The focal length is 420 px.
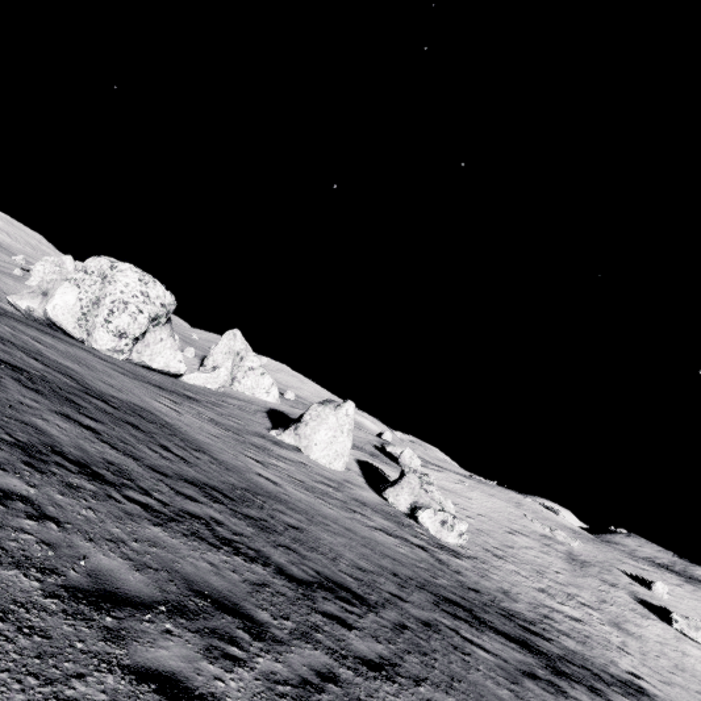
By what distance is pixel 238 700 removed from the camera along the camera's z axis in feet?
12.1

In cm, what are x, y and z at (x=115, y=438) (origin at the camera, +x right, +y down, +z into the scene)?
(-583, 222, 1023)

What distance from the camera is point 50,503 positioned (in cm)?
529

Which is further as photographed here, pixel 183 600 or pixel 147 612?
pixel 183 600

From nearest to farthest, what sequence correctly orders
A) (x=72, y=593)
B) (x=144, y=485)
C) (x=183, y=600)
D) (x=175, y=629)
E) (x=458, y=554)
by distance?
(x=72, y=593), (x=175, y=629), (x=183, y=600), (x=144, y=485), (x=458, y=554)

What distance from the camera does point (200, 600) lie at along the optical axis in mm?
5037

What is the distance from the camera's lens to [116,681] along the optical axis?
313 cm

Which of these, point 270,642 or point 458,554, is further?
point 458,554

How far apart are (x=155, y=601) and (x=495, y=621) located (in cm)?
1305

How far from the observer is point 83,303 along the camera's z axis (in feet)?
106

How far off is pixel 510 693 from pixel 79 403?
12689mm

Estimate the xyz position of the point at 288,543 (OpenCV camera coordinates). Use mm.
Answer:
(-1457, 4572, 9653)

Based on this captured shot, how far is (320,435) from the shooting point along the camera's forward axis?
27.8m

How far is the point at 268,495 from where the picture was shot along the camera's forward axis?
13658 millimetres

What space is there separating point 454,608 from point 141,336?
3099cm

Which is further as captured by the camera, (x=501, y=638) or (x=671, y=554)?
(x=671, y=554)

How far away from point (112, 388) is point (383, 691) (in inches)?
637

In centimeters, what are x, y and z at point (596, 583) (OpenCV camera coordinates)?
(1873, 1787, 3158)

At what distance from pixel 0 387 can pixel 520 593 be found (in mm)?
23464

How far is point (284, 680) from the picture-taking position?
14.4 ft

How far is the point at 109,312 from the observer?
32142mm

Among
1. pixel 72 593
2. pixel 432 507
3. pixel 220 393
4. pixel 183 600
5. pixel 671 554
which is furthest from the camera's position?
pixel 671 554

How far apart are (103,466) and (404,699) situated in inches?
253
